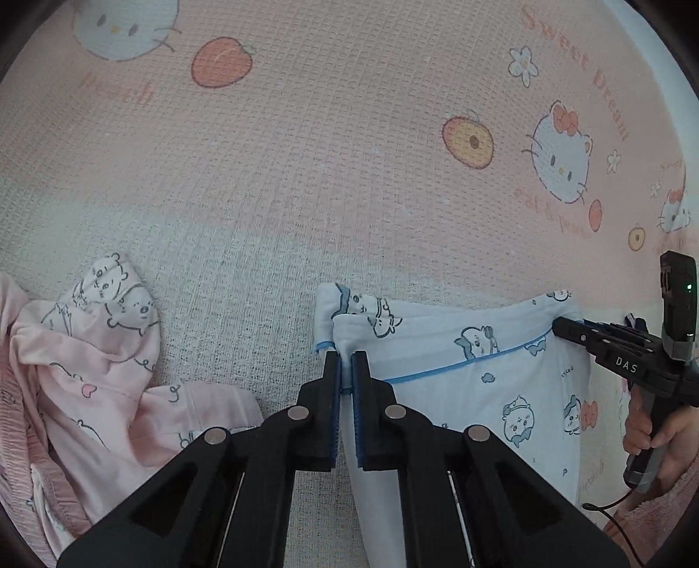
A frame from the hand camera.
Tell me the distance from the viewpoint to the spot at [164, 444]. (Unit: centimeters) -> Approximately 7.7 cm.
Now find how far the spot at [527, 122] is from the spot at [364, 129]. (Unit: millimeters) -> My estimate is 210 mm.
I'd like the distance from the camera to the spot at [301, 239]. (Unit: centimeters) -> 15.7 cm.
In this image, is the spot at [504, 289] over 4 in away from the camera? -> yes
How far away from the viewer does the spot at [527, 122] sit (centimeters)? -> Somewhere near 21.8 cm.
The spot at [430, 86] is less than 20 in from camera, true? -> yes
